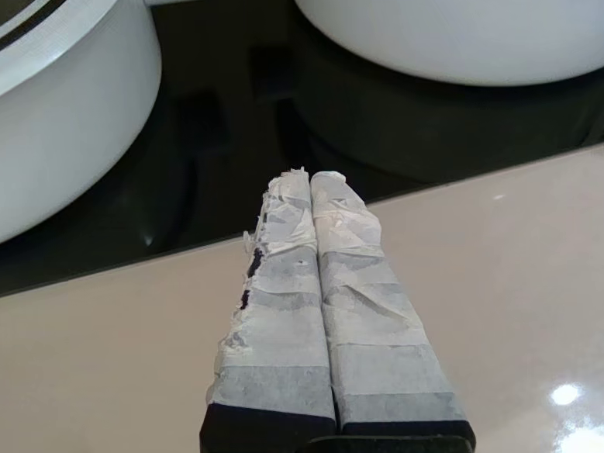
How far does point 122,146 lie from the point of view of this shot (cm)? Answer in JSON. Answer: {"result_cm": 32.4}
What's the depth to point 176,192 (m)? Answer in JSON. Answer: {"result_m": 0.330}
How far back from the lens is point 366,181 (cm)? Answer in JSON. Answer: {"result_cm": 33.9}
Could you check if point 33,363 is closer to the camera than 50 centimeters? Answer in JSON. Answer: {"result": true}
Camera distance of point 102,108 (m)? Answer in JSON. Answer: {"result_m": 0.288}
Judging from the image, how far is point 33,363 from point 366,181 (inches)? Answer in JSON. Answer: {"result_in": 9.0}
